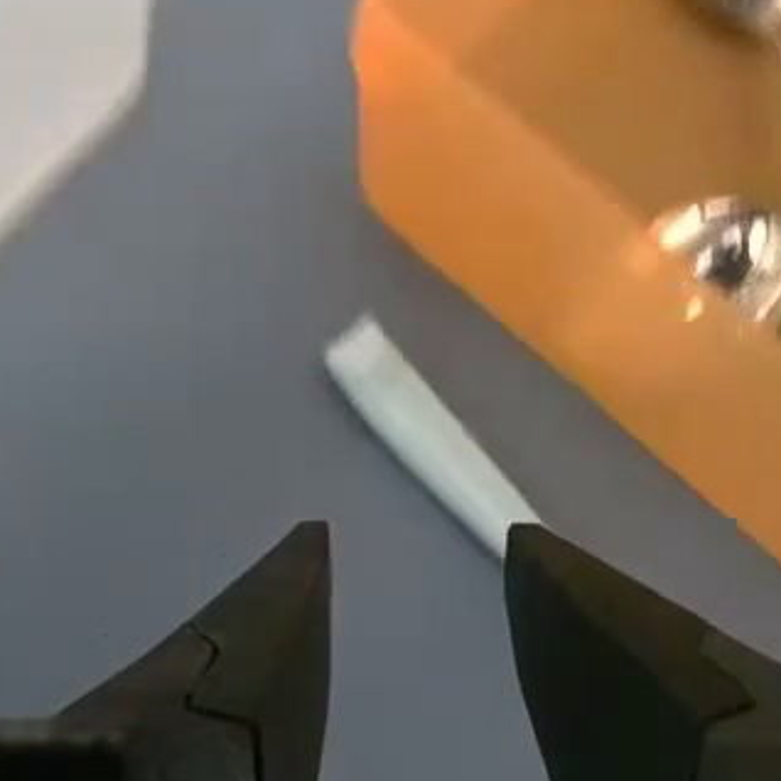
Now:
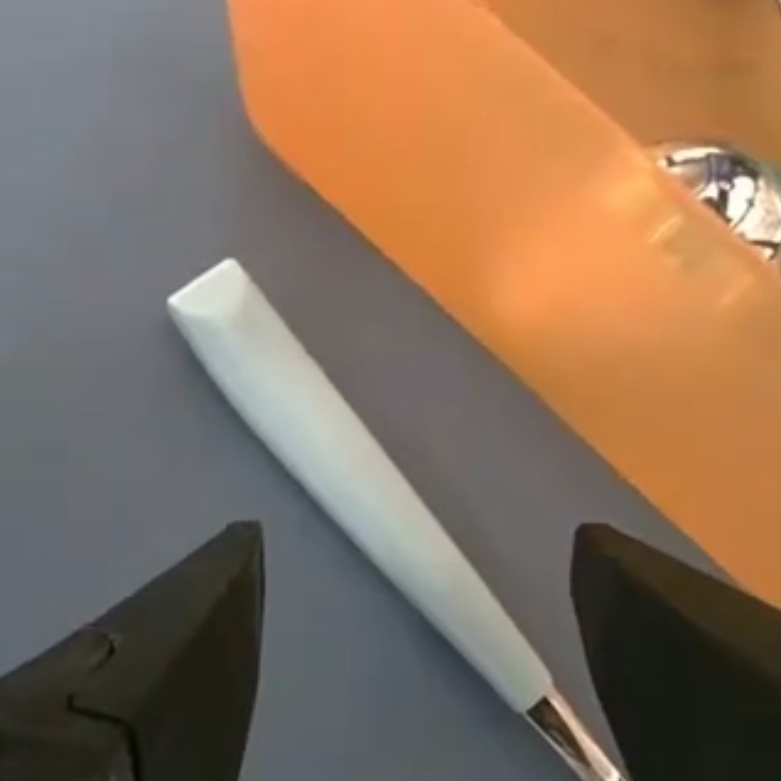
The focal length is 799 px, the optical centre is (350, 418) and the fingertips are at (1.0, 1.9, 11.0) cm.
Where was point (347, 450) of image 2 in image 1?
[461, 462]
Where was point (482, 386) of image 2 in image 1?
[558, 402]
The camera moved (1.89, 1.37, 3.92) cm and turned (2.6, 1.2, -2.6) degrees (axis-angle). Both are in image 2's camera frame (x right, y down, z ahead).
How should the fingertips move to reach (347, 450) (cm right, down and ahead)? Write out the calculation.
In image 1: (461, 462)
Lens distortion: small
Without the rotation = (461, 462) rotated by (-2.6, -1.2, 2.6) degrees = (441, 503)
Parallax in x = 441 − 347 = 94 px
Pixels from centre = 441 − 350 = 91 px
Depth = (focal length × move right − pixels from centre × move ahead) ÷ parallax = (799 × 1.89 − 91 × 3.92) ÷ 94 = (1510.11 − 356.72) ÷ 94 = 1153.39 ÷ 94 = 12.3 cm
Right of the camera = (x − centre x) × depth ÷ focal length = (347 − 350) × 12.3 ÷ 799 = 0.0 cm
Down from the camera = (y − centre y) × depth ÷ focal length = (450 − 418) × 12.3 ÷ 799 = 0.5 cm
From the fingertips = (right, down, depth) − fingertips = (0.0, 0.5, 12.3) − (1.0, 1.9, 11.0) = (-1.0, -1.4, 1.3) cm
Is that point where the fingertips would close? no
